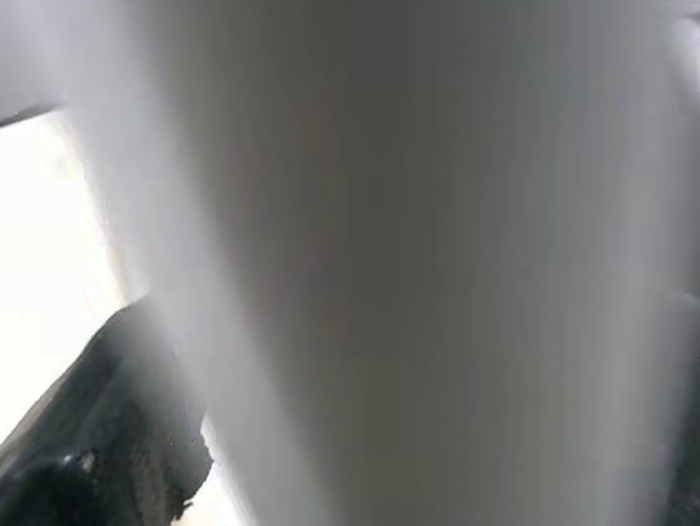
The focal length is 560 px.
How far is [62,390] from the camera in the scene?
70mm

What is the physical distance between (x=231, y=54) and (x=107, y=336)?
0.049m

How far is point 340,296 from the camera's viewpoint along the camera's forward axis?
0.178 feet

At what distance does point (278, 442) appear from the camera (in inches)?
2.57

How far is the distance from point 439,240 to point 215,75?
25 millimetres

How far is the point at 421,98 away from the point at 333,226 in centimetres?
1.4

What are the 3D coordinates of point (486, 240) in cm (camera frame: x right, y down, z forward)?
(1.3, -0.2, 5.4)

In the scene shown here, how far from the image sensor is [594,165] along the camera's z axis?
77 millimetres

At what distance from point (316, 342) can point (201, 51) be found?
30mm

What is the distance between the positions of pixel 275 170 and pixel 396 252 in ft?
0.045

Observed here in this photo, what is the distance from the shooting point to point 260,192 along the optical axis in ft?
0.170

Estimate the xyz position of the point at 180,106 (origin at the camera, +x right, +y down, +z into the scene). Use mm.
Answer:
(-19, -18, 63)

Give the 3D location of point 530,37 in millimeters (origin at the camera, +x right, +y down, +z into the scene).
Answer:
(16, -21, 49)

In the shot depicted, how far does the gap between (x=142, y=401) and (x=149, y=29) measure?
0.045m

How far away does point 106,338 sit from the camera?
3.09 inches

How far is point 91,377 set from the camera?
0.068 m

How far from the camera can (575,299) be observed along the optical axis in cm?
6.3

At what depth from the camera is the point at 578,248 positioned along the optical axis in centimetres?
6.3
